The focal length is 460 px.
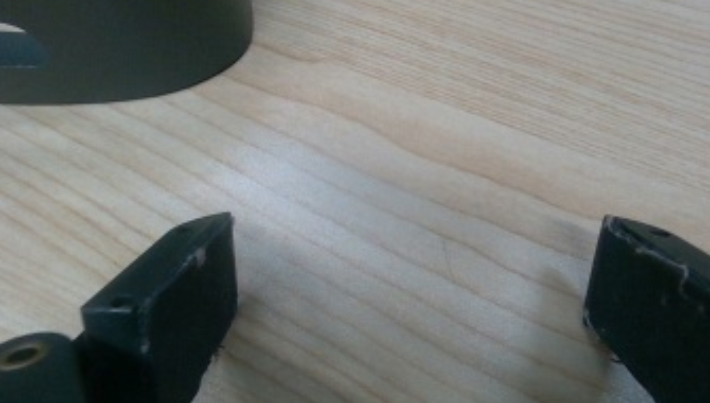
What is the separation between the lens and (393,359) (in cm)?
9.5

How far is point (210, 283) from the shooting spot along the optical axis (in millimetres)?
79

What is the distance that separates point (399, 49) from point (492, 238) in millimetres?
67

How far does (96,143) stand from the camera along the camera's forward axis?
0.414 feet

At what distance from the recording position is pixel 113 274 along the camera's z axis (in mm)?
107

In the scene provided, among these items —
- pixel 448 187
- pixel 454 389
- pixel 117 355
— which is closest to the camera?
pixel 117 355

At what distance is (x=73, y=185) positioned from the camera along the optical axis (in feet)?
0.39

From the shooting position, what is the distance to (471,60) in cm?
13.9

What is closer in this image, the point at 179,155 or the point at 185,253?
the point at 185,253

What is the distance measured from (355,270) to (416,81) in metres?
0.06

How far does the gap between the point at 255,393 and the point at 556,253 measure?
0.07m

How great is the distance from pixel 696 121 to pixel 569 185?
45mm

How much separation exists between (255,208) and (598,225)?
0.275ft

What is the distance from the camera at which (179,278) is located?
0.07m

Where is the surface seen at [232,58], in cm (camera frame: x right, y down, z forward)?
(-3.6, -4.2, 13.9)

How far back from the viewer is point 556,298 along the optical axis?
0.330ft

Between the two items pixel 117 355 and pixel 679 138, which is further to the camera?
pixel 679 138

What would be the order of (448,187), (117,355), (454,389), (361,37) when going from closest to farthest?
(117,355) < (454,389) < (448,187) < (361,37)

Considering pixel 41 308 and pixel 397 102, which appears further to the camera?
pixel 397 102

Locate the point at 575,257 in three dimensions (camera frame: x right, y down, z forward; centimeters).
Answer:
(5.1, 1.3, 10.5)

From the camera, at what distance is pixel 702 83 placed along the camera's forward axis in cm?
13.2

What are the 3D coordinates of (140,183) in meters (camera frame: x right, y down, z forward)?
(-0.055, -0.005, 0.119)

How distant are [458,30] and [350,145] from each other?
5.6cm
